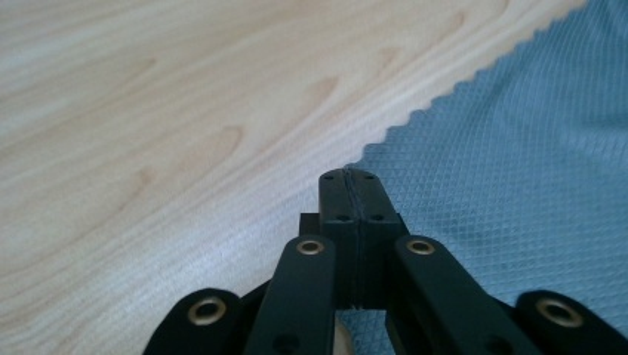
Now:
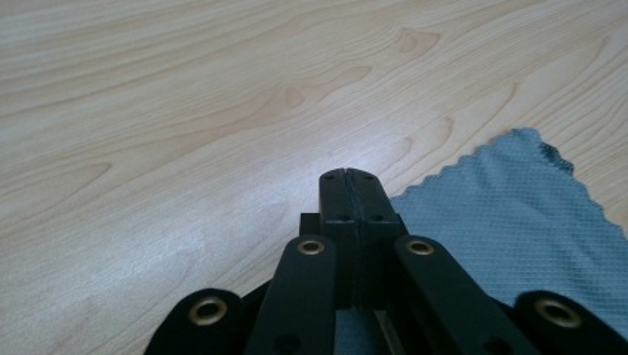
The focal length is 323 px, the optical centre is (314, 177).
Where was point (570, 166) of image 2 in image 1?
out of view
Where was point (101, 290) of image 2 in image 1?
[153, 163]
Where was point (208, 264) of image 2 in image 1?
[257, 135]
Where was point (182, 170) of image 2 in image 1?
[224, 59]
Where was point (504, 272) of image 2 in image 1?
[594, 127]
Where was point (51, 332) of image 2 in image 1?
[109, 199]
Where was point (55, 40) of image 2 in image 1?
out of view
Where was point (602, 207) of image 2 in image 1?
out of view
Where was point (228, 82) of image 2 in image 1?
out of view
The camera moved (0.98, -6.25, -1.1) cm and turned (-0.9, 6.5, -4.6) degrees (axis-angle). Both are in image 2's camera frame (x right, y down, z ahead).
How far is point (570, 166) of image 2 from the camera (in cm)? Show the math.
In image 1: out of view, so can't triangulate
Estimated depth: about 19.0 cm
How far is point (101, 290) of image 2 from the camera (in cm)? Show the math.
In image 1: (153, 163)
Lens distortion: small
With the camera's turn undone = (153, 163) rotated by (0.9, -6.5, 4.6) degrees = (106, 142)
Shift in y = 142 - 290 = -148 px
Pixels from centre = 142 - 177 = -35 px
Depth = (focal length * move down - pixels from centre * move ahead) / shift = (323 * (-6.25) - (-35) * (-1.1)) / (-148) = (-2018.75 - 38.5) / (-148) = -2057.25 / (-148) = 13.9 cm
